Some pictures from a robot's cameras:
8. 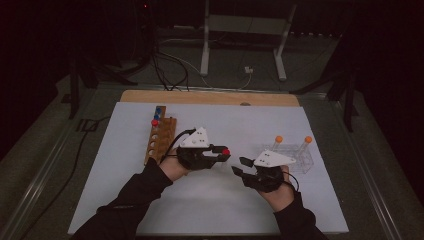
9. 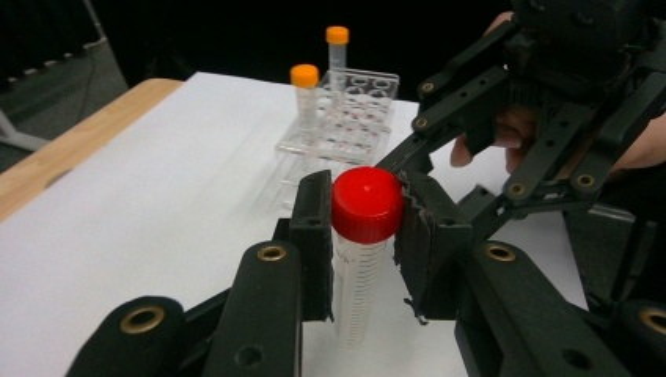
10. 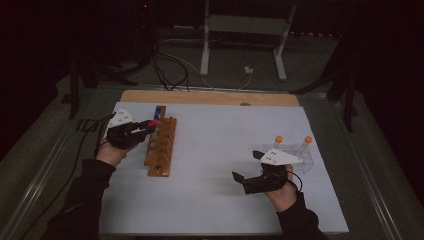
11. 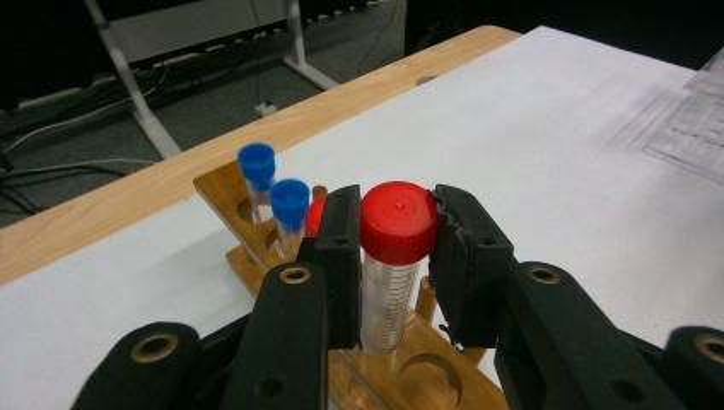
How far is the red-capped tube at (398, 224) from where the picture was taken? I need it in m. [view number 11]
~0.09 metres
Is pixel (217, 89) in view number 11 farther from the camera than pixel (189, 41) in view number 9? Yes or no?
yes
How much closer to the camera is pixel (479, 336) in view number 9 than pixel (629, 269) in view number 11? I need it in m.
0.20 metres
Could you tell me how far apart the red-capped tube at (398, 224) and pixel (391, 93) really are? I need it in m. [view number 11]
~0.43 metres
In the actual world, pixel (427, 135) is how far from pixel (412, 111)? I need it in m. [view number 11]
~0.05 metres
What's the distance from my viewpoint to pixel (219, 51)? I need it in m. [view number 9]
~1.21 metres
